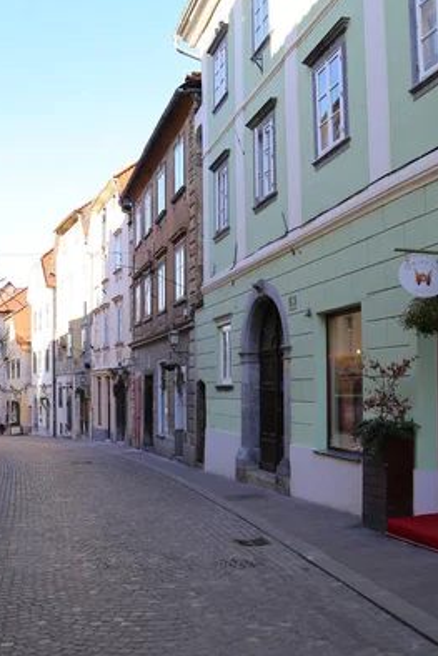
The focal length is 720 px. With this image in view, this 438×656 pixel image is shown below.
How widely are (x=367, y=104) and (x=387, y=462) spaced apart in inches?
190

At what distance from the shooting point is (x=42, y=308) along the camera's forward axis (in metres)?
45.3

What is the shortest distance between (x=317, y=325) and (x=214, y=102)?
817 cm

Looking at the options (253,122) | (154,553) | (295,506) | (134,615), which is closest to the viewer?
(134,615)

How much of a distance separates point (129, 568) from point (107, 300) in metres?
24.8

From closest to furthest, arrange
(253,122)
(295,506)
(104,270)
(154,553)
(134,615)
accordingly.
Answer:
(134,615) → (154,553) → (295,506) → (253,122) → (104,270)

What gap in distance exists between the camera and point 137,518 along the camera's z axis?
10269mm

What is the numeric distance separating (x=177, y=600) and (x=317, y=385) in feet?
19.3

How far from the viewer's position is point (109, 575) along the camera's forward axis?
692cm

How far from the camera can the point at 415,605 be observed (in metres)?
5.71

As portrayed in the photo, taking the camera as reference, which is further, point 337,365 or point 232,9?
point 232,9

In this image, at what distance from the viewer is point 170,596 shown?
20.2 ft

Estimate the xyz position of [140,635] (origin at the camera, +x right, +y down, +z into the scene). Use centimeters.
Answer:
(-58, 226, 515)

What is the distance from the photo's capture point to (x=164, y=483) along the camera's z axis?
574 inches

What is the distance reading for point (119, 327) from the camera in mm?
29616

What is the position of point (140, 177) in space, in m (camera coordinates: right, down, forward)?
(-2.82, -5.39, 25.84)

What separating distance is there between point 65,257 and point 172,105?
70.3ft

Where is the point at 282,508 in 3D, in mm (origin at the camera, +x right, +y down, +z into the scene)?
(961, 2752, 10825)

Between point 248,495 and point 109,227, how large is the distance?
2123cm

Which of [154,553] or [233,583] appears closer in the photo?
[233,583]

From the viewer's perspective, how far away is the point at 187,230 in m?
19.6

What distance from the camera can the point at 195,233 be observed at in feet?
61.4

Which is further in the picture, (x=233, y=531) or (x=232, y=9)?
(x=232, y=9)
